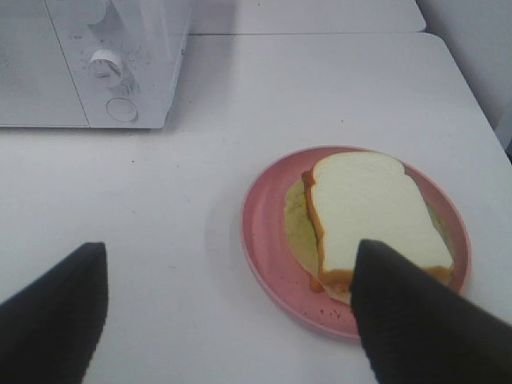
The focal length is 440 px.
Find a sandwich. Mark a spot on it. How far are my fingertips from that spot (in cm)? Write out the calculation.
Where the fingertips would meet: at (230, 272), depth ≈ 12.0 cm
Sandwich: at (356, 196), depth ≈ 41.3 cm
Forward = object depth - fingertip depth = 41.3 - 12.0 = 29.3 cm
Right of the fingertips ≈ 11.8 cm
Down from the fingertips ≈ 0.5 cm
Distance = √(forward² + right² + down²) = √(29.3² + 11.8² + 0.5²) = 31.6 cm
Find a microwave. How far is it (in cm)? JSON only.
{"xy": [58, 45], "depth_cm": 46.5}
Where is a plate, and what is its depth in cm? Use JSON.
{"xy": [281, 276], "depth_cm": 40.9}
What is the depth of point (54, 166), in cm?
52.8
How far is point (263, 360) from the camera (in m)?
0.362
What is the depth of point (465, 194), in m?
0.474
